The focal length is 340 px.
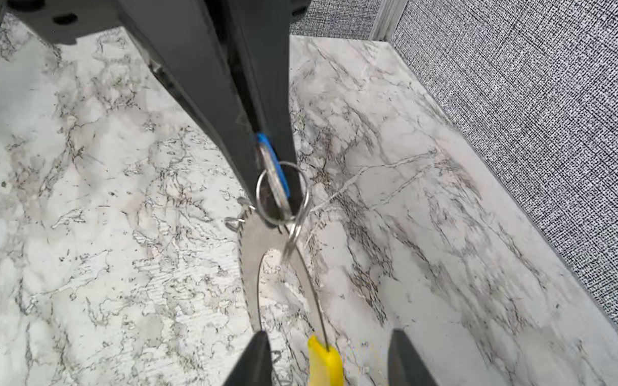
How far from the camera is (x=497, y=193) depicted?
54.5cm

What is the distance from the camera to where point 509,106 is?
1.866 ft

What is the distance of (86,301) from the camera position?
0.32m

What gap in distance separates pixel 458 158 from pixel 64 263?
1.808ft

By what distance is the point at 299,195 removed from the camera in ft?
0.36

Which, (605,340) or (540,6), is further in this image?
(540,6)

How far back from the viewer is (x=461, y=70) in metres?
0.65

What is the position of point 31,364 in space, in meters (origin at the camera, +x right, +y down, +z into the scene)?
(-0.211, 0.121, 0.289)

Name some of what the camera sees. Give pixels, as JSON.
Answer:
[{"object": "keyring", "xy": [301, 213]}]

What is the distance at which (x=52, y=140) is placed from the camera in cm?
40.6

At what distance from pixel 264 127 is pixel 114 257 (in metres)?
0.31

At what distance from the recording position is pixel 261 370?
0.08m

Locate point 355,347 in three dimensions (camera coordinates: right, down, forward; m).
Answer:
(0.048, 0.142, 0.352)

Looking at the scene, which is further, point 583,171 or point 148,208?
point 583,171

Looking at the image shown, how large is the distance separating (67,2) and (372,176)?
0.44 m

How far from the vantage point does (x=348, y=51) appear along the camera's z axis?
2.299 ft

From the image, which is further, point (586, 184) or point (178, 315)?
point (586, 184)

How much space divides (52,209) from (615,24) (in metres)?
0.71
